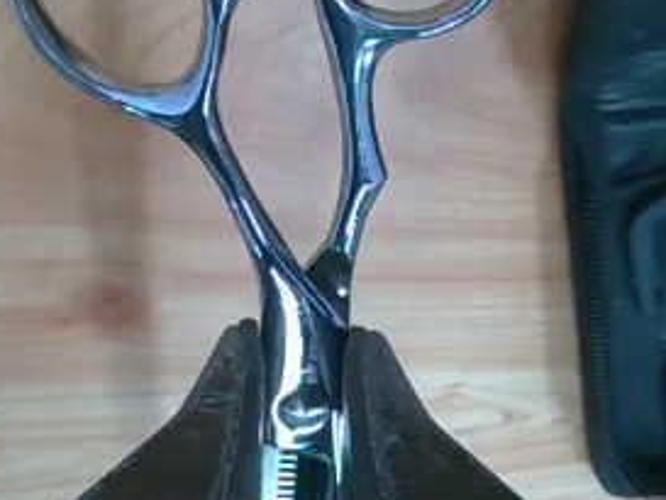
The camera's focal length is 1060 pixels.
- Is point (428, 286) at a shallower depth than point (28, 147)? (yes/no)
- No
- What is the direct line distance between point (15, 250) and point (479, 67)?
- 9.7 cm
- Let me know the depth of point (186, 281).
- 21.3 cm
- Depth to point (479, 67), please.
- 21.0 cm
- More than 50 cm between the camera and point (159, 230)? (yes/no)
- No
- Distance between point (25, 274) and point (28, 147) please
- 2.6 cm
